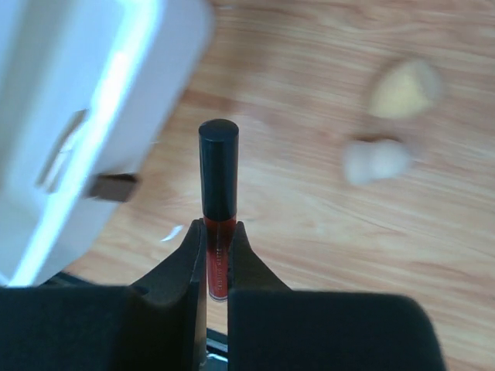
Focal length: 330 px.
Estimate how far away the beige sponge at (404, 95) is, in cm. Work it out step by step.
Physical size ≈ 4.3 cm
Opposite edges: (391, 69), (414, 115)
Size in pixels = √((414 − 391)² + (115 − 69)²) = 51 px
Distance from the camera = focal length × physical size / size in pixels = 330 × 4.3 / 51 = 27.8 cm
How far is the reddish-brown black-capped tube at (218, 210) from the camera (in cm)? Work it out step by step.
Physical size ≈ 1.2 cm
Opposite edges: (203, 210), (236, 210)
Size in pixels = 236 − 203 = 33 px
Distance from the camera = focal length × physical size / size in pixels = 330 × 1.2 / 33 = 12.0 cm
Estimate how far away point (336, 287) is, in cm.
34.1
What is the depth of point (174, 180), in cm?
36.3
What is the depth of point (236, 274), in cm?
8.4
